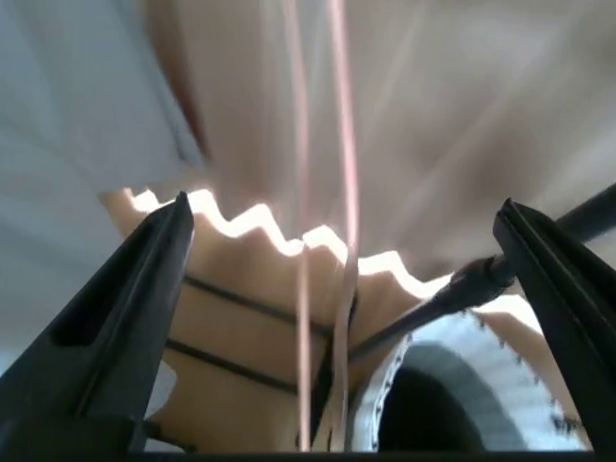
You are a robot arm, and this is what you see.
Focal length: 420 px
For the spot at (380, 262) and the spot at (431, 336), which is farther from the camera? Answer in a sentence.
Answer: The more distant is the spot at (380, 262).
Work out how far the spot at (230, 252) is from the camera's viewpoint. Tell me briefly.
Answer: 1.058 meters or so.
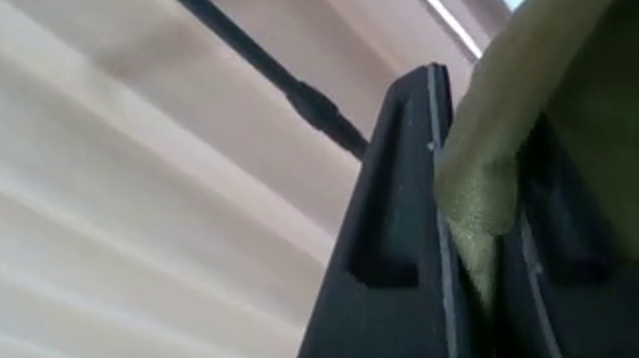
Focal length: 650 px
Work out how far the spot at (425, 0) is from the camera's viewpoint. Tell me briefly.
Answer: 0.881 meters or so.
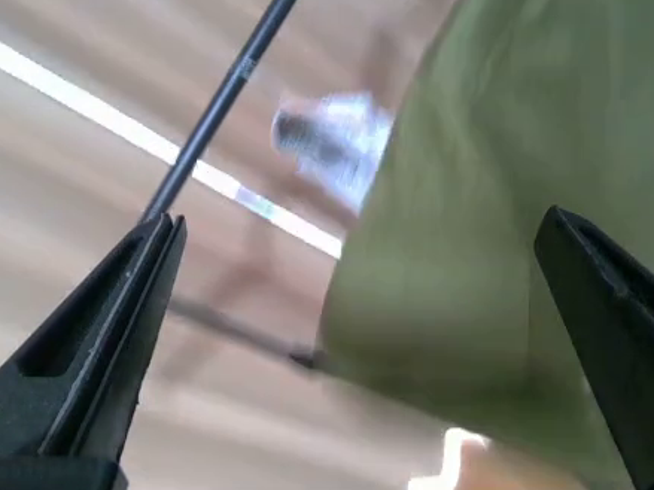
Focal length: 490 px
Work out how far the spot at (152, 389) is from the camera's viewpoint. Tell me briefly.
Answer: 0.932 meters or so.
